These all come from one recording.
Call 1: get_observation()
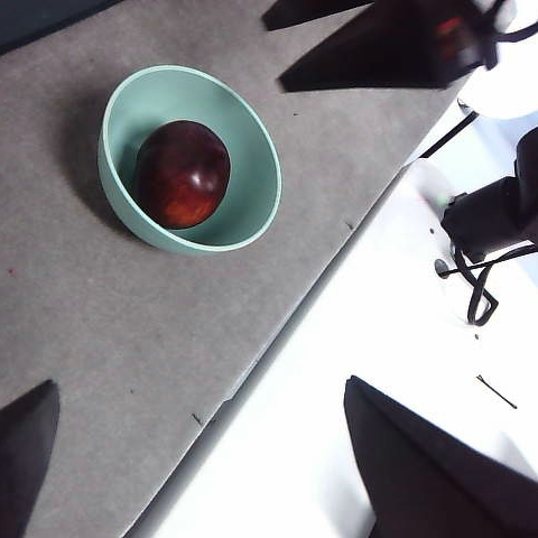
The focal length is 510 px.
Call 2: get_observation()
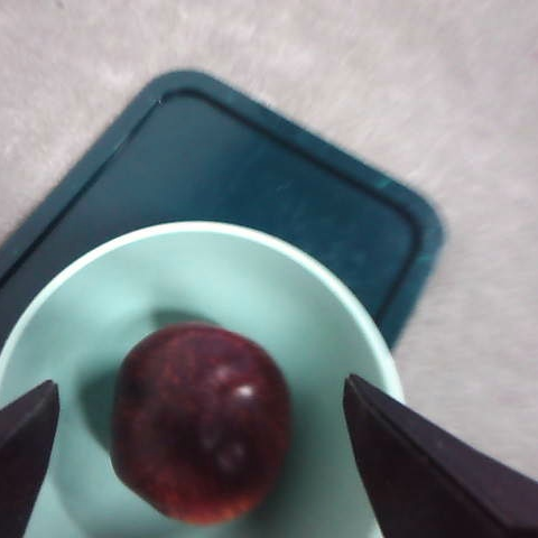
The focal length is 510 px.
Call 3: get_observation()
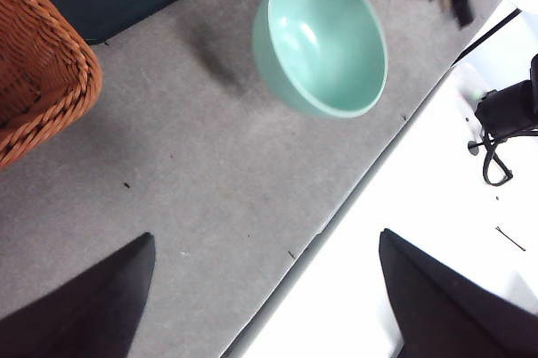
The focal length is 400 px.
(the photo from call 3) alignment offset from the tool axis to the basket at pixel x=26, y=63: 17.9 cm left, then 2.2 cm up
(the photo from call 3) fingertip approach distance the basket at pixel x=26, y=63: 19.6 cm
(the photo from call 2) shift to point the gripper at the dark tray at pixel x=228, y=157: 1.2 cm right, then 3.5 cm up
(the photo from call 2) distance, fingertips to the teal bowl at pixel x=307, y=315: 7.5 cm
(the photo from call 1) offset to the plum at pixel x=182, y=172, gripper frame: 1.3 cm left, then 2.0 cm up, then 19.1 cm forward
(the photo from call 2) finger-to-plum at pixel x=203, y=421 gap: 2.7 cm
